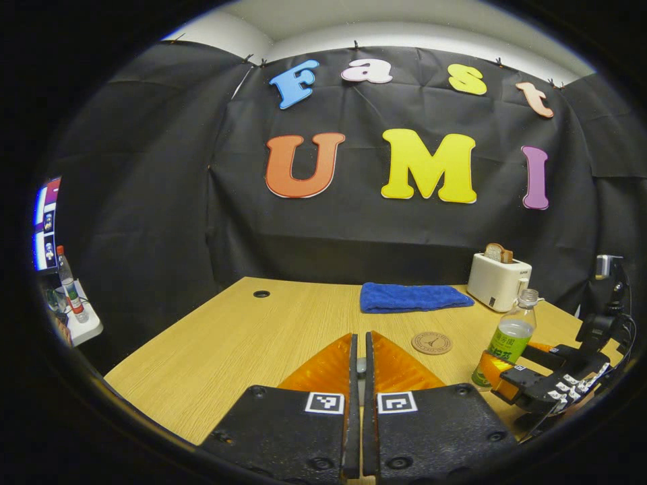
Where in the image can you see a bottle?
[67, 279]

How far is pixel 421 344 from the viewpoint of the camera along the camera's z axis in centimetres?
34.9

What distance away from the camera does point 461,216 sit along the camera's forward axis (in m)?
0.59

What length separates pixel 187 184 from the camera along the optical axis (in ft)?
2.31

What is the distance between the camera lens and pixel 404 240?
64.7 centimetres

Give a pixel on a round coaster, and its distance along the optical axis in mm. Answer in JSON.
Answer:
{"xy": [430, 341], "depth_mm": 352}

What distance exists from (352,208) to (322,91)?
2.048ft

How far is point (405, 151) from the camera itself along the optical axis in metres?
0.63

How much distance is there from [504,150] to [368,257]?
705 mm

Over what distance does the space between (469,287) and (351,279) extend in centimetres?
40.3

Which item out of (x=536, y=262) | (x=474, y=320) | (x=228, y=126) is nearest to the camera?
(x=474, y=320)

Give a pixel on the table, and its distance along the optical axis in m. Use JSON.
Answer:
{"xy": [232, 337], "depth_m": 0.391}

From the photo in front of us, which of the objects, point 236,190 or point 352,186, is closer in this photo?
point 352,186

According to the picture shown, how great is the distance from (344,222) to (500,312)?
1.901ft

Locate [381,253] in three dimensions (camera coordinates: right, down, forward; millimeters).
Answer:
(187, 41, 672)

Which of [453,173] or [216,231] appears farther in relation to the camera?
[216,231]

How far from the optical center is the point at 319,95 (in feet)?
2.35

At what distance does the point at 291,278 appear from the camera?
30.52 inches

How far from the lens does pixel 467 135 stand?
560mm

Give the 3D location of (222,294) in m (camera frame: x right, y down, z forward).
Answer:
(-0.326, 0.182, 0.615)
